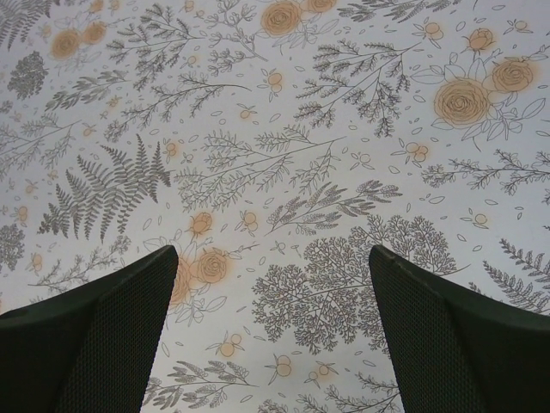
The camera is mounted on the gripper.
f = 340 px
When the spot at [240, 85] and the spot at [375, 130] are compared by camera distance, the farther is the spot at [240, 85].
From the lens, the spot at [139, 221] is about thirty-one centimetres away.
The scene depth at the spot at [232, 338] is twenty-seven centimetres.
In this image, the depth of the spot at [259, 286] is roughly twenty-seven centimetres.
The spot at [329, 174] lies at roughly twenty-eight centimetres from the camera.
The direct distance between the spot at [139, 221] and the spot at [375, 130] works out to twenty-two centimetres.
The estimated depth of the spot at [181, 268] from the camera is twenty-nine centimetres.
From the spot at [232, 338] to the spot at [329, 174] it is fifteen centimetres.
